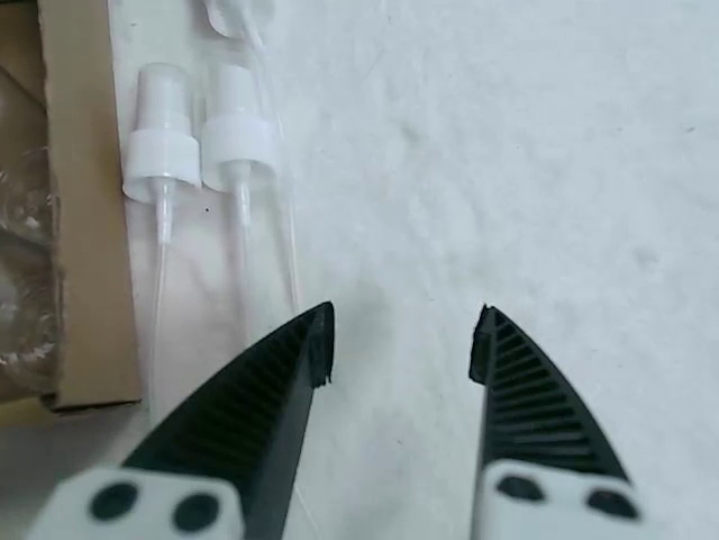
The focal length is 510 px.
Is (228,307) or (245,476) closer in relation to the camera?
(245,476)

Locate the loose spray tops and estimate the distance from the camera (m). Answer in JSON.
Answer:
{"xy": [163, 135], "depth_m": 0.162}

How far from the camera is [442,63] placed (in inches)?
7.53

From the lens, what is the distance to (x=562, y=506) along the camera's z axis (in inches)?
2.71

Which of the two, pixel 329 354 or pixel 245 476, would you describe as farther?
pixel 329 354

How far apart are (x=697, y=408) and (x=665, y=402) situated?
0.010 m

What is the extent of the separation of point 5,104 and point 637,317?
0.218m

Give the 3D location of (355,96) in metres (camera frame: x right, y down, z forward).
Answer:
(-0.005, -0.064, 0.187)

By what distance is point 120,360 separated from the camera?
5.93 inches

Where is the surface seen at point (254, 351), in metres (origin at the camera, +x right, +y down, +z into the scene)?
(-0.027, 0.019, 0.118)

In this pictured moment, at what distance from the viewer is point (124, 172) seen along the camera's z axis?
16.4 centimetres

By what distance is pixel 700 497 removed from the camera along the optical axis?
15.7 centimetres

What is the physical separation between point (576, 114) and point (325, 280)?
4.38 inches

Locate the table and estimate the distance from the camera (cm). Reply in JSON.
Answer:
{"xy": [506, 135], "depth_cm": 18.5}

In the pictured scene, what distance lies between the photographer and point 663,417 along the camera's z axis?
0.533ft

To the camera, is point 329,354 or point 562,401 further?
point 329,354

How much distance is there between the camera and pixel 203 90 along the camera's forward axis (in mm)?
184

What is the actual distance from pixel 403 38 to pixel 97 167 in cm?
11.8

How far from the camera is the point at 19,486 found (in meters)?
0.156
